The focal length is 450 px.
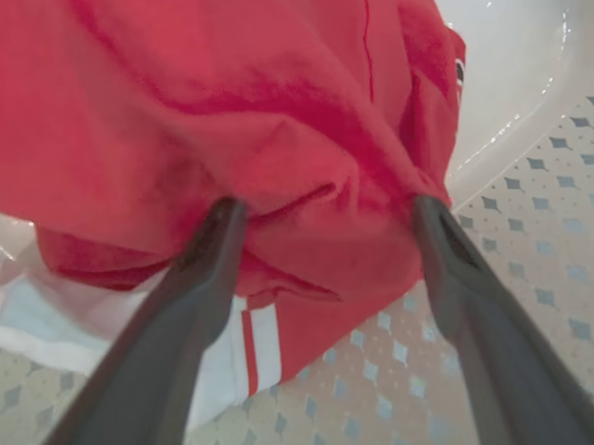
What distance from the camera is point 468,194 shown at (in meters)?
0.177

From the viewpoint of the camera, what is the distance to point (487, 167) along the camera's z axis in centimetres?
17.8

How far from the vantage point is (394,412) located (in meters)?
0.138

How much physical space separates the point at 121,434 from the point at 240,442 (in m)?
0.109

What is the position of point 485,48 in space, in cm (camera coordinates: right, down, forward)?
(7.8, -7.2, 17.1)

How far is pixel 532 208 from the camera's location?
0.489 feet

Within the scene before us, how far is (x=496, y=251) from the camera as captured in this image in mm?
150

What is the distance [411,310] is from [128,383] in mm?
110

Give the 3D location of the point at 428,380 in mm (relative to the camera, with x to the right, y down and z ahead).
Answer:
(40, 48, 137)

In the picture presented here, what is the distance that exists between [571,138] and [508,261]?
5.5 cm

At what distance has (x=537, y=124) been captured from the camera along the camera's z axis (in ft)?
0.550

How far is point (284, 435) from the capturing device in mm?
156

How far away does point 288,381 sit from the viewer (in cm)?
16.9

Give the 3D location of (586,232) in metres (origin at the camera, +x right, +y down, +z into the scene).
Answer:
(0.089, 0.003, 0.129)

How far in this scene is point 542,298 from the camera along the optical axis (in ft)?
0.415
